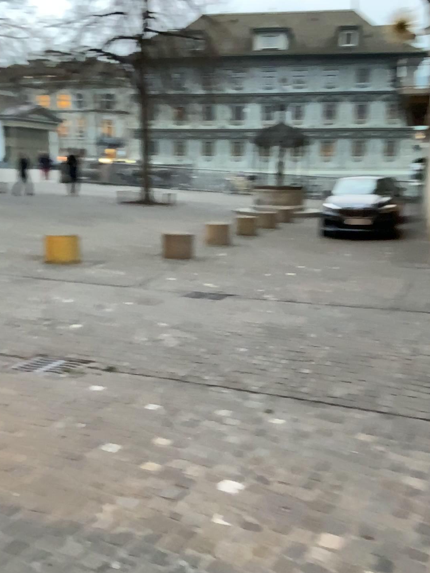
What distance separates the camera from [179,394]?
400 cm

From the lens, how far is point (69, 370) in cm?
444

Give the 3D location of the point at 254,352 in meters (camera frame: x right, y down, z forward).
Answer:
(0.30, 0.51, 4.86)

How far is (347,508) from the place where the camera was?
2.61 metres

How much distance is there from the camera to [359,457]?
3102 mm

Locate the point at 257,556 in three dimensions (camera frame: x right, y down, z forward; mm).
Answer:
(151, 962, 2260)

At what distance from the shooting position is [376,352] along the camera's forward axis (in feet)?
15.8

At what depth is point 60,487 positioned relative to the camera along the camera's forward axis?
2751 millimetres

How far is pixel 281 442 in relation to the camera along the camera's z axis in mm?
3272

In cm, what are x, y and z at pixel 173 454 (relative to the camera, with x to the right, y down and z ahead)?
(-20, 82, 311)

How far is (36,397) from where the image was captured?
12.8 ft

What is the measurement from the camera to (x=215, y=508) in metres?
2.59
